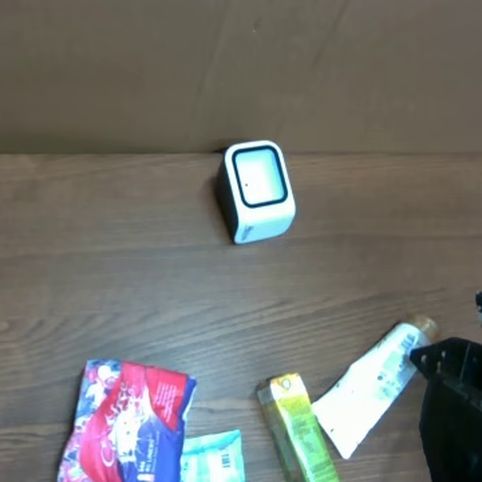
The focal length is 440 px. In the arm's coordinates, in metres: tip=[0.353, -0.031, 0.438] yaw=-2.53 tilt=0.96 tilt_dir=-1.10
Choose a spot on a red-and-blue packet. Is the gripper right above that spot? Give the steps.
Red-and-blue packet: at (125, 443)
Going straight down, the gripper lands at: (110, 456)
Error right in the picture ≈ 0.014 m
Error up in the picture ≈ 0.012 m
Picture right, in the arm's axes = (cos(yaw), sin(yaw)) = (cos(-2.53), sin(-2.53)) = (-0.819, -0.574)
Picture up, in the arm's axes = (-sin(yaw), cos(yaw)) = (0.574, -0.819)
Move = error right · picture right + error up · picture up = 0.014 · (-0.819, -0.574) + 0.012 · (0.574, -0.819) = (-0.005, -0.018) m
Goal = tip + move = (0.353, -0.031) + (-0.005, -0.018) = (0.348, -0.049) m
Length of the move = √((-0.005)² + (-0.018)²) = 0.019 m
Lined up (within 0.02 m)? 0.019 < 0.02, so yes
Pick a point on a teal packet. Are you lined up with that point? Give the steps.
Teal packet: at (210, 459)
Going straight down, the gripper lands at: (110, 456)
Error right in the picture ≈ 0.113 m
Error up in the picture ≈ 0.000 m
Picture right, in the arm's axes = (cos(yaw), sin(yaw)) = (cos(-2.53), sin(-2.53)) = (-0.819, -0.574)
Picture up, in the arm's axes = (-sin(yaw), cos(yaw)) = (0.574, -0.819)
Move = error right · picture right + error up · picture up = 0.113 · (-0.819, -0.574) + 0.000 · (0.574, -0.819) = (-0.093, -0.065) m
Goal = tip + move = (0.353, -0.031) + (-0.093, -0.065) = (0.260, -0.096) m
Length of the move = √((-0.093)² + (-0.065)²) = 0.113 m
Lined up (within 0.02 m)? 0.113 ≥ 0.02, so no
